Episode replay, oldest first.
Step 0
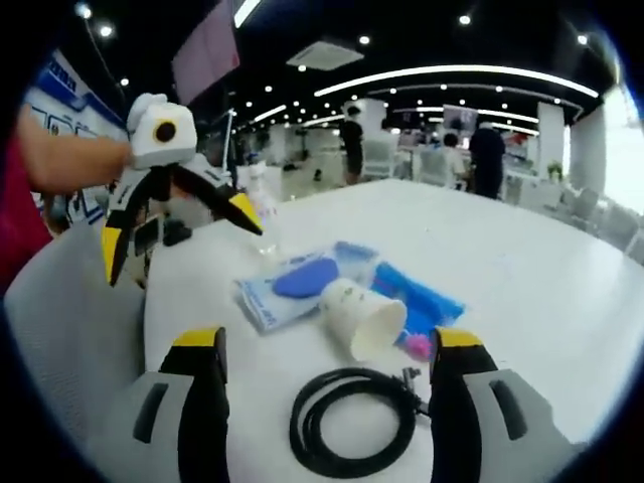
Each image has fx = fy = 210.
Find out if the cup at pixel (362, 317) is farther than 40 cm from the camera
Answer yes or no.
no
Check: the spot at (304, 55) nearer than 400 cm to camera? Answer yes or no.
yes
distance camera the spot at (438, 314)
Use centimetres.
20.9
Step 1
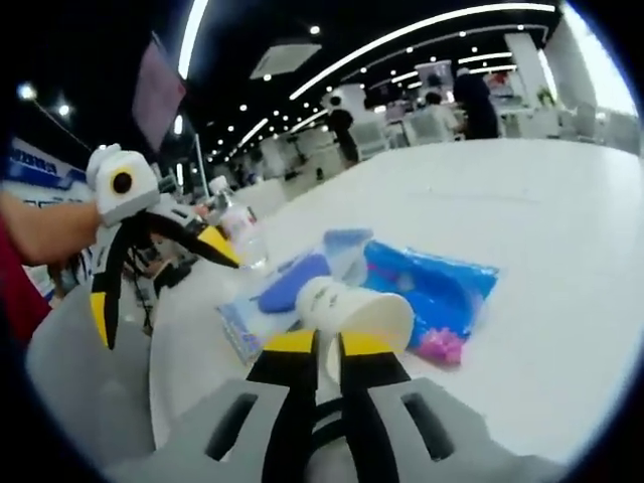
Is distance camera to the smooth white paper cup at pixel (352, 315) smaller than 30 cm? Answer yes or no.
yes
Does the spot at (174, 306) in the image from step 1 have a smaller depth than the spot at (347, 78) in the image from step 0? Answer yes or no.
yes
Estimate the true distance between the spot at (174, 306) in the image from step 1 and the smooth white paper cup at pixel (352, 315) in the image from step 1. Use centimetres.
44.3
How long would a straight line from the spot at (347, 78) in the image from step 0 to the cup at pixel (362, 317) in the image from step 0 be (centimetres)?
511.3
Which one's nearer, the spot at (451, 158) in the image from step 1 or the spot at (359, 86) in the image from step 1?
spot at (451, 158) in the image from step 1
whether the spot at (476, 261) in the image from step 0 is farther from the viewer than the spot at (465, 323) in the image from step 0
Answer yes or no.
yes
